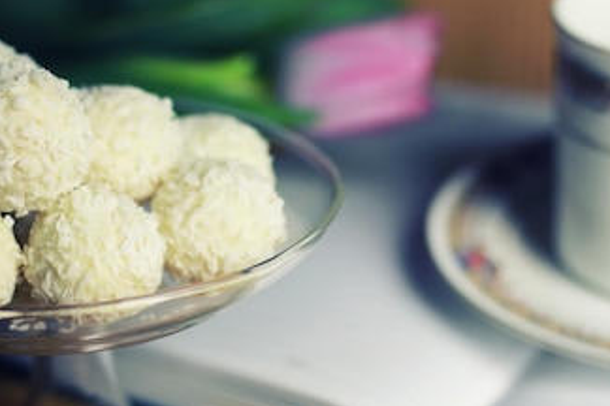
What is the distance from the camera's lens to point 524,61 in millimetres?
897

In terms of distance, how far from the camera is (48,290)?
0.44 metres

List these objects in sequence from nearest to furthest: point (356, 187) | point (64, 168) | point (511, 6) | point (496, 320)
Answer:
point (64, 168)
point (496, 320)
point (356, 187)
point (511, 6)

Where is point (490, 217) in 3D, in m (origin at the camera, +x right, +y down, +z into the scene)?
(0.08, 0.01, 0.66)

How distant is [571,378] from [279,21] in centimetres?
22

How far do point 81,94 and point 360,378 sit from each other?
16 centimetres

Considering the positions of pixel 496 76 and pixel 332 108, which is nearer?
pixel 332 108

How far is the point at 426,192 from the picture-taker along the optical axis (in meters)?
0.71

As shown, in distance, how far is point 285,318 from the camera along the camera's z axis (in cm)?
60

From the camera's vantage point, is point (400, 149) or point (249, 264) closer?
point (249, 264)

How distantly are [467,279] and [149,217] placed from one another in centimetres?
20

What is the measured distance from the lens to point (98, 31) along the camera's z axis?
65cm

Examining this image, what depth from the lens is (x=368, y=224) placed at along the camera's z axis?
0.68m

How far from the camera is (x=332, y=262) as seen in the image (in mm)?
646

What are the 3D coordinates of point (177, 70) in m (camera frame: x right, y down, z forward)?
(-0.05, -0.06, 0.64)

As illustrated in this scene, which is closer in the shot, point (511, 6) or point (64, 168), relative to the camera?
point (64, 168)

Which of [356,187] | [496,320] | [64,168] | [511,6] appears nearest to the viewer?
[64,168]

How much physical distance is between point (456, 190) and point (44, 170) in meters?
0.29

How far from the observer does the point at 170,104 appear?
483 millimetres

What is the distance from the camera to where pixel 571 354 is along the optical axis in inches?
21.5

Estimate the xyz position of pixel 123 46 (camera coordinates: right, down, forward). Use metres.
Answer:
(-0.08, -0.07, 0.66)

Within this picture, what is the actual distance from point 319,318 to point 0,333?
7.3 inches

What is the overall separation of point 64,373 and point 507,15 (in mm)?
439
